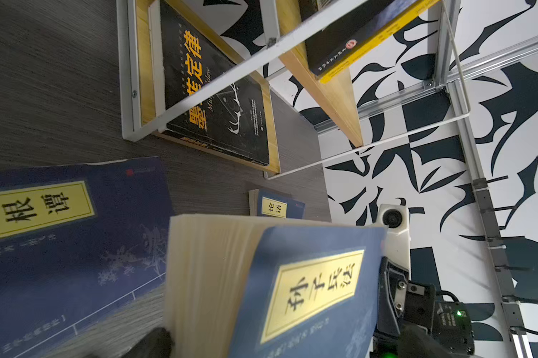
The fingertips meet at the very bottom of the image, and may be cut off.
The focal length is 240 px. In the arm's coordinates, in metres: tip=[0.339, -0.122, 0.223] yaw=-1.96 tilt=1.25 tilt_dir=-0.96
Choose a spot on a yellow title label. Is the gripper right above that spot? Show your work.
Yellow title label: at (323, 289)
Going straight down, the gripper lands at: (63, 340)
Gap right in the image ~ 0.028 m
Gap up in the image ~ 0.022 m
Image right, in the arm's axes = (cos(yaw), sin(yaw)) = (cos(-1.96), sin(-1.96)) = (-0.379, -0.925)
Image up, in the arm's axes = (-sin(yaw), cos(yaw)) = (0.925, -0.379)
Move = gap right * image right + gap up * image up = 0.028 * (-0.379, -0.925) + 0.022 * (0.925, -0.379) = (0.010, -0.034) m
New position = tip + move = (0.339, -0.122) + (0.010, -0.034) = (0.349, -0.156) m
Length of the move = sqrt(0.010**2 + (-0.034)**2) = 0.035 m
Lined up (within 0.02 m)? 0.035 >= 0.02, so no
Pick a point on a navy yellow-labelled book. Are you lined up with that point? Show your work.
Navy yellow-labelled book: at (347, 39)
Going straight down, the gripper lands at: (63, 340)
Gap right in the image ~ 0.029 m
Gap up in the image ~ 0.189 m
Image right, in the arm's axes = (cos(yaw), sin(yaw)) = (cos(-1.96), sin(-1.96)) = (-0.379, -0.925)
Image up, in the arm's axes = (-sin(yaw), cos(yaw)) = (0.925, -0.379)
Move = gap right * image right + gap up * image up = 0.029 * (-0.379, -0.925) + 0.189 * (0.925, -0.379) = (0.164, -0.098) m
New position = tip + move = (0.339, -0.122) + (0.164, -0.098) = (0.503, -0.220) m
Length of the move = sqrt(0.164**2 + (-0.098)**2) = 0.191 m
Lined up (within 0.02 m)? 0.191 >= 0.02, so no
